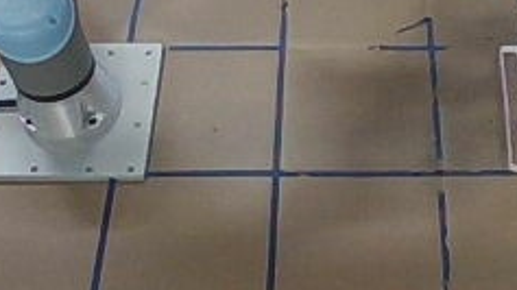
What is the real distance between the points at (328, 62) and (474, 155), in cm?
28.4
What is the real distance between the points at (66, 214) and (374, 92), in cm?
49.3
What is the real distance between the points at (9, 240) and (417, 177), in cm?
58.4
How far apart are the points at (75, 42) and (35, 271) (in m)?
0.316
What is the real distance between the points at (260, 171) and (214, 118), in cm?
12.1
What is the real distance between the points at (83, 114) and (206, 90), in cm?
18.9
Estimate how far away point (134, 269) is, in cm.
110.8
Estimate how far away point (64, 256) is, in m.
1.117
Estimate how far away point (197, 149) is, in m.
1.202
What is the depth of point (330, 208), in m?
1.150
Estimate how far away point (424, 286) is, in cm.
109.0
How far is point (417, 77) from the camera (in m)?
1.266
